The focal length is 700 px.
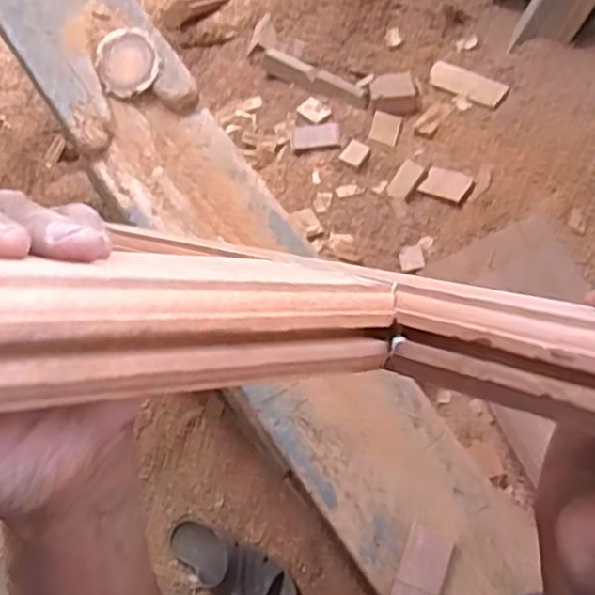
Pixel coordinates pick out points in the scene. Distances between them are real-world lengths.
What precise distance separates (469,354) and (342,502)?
55.0 centimetres

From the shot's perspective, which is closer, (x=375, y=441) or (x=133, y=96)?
(x=375, y=441)

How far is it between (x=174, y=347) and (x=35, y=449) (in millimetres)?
63

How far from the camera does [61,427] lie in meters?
0.236

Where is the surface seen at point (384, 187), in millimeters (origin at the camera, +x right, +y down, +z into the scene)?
(139, -172, 1153)

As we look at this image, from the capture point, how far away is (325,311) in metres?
0.259

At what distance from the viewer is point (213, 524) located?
4.520 feet

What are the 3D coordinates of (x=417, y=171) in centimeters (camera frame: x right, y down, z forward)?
(19.1, -19.6, 114.9)

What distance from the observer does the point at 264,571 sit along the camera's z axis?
132.1 cm

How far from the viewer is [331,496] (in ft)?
2.525

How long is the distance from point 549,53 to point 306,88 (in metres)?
0.405

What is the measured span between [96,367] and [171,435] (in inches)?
51.28

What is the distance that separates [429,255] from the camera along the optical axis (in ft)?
3.505

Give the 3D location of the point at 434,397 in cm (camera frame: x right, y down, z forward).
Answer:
(19.3, 14.6, 99.0)

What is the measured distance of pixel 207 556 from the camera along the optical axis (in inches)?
51.91

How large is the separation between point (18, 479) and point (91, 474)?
0.114 ft

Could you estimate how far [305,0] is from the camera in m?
1.333

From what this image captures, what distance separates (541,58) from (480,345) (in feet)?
3.569

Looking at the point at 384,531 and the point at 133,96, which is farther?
the point at 133,96

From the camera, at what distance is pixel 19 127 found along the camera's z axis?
1590 mm
